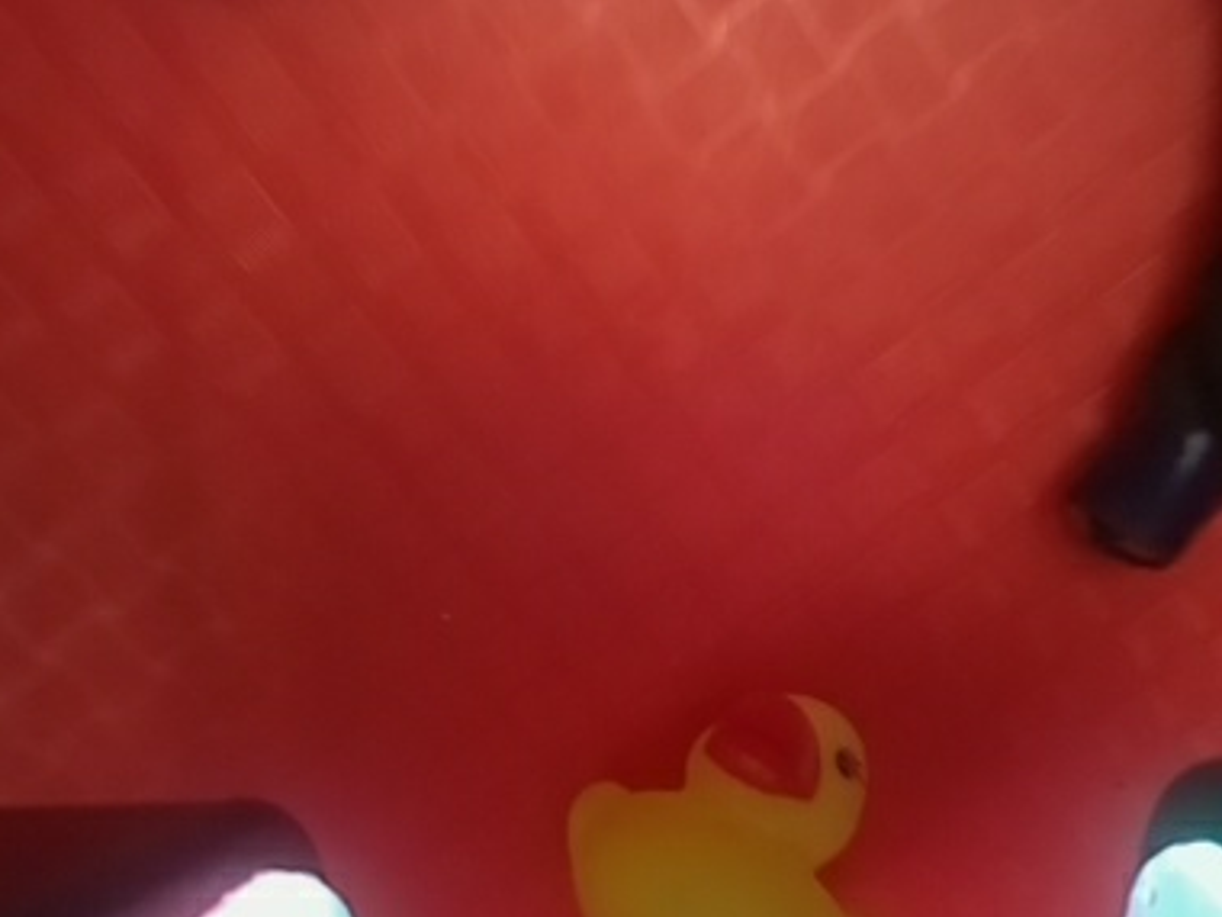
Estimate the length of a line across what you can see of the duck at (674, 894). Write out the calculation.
Physical span ≈ 2.4 cm
Endpoints: (584, 916), (841, 855)
Span in the image = √((841 - 584)² + (916 - 855)²) = 264 px
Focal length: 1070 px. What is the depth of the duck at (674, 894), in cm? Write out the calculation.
Distance = focal length × physical span / span in the image = 1070 × 2.4 / 264 = 9.7 cm
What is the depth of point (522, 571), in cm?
10.6
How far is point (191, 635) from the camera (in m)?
0.105
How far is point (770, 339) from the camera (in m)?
0.103
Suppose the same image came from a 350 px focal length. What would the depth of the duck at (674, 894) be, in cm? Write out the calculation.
Distance = focal length × physical span / span in the image = 350 × 2.4 / 264 = 3.2 cm
